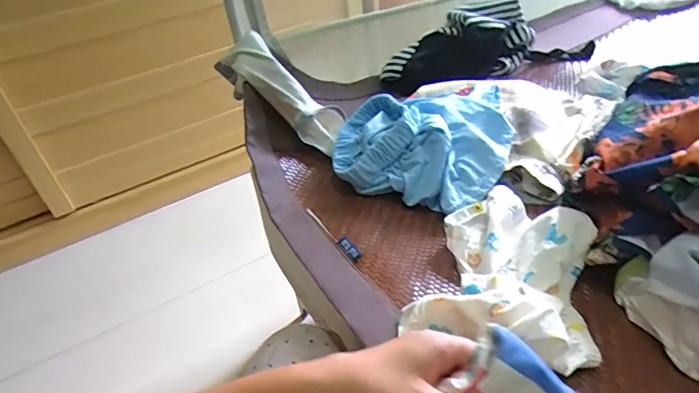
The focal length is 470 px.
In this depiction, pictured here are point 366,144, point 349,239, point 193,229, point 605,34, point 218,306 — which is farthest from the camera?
point 193,229

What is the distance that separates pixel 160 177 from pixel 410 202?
3.203 ft

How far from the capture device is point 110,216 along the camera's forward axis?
1.263 m

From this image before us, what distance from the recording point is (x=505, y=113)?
2.195ft

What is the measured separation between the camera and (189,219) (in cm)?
139.0

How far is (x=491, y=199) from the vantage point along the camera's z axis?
0.553 metres

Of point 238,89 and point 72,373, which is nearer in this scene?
point 238,89

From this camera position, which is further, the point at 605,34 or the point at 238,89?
the point at 605,34

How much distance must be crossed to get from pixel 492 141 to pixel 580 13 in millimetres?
667

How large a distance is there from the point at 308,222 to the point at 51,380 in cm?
82.3

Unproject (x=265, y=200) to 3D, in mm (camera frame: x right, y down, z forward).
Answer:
(-106, 6, 591)

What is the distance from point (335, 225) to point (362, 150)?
0.393 ft

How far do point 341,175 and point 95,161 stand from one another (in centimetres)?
89.8

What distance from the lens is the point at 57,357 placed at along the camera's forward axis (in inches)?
40.07

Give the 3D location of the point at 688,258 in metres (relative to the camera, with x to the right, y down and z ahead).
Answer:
(0.279, 0.051, 0.382)

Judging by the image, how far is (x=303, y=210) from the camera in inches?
23.91

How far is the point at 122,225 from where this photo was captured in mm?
1289

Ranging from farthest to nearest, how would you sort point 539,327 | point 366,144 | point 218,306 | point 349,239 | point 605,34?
point 218,306 > point 605,34 > point 366,144 > point 349,239 > point 539,327

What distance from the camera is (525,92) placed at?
2.328 ft

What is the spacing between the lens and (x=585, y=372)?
1.302 feet

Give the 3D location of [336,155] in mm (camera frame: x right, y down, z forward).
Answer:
(-18, -57, 642)

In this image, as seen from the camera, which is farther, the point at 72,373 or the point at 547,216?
the point at 72,373

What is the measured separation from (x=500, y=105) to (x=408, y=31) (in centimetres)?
35.5
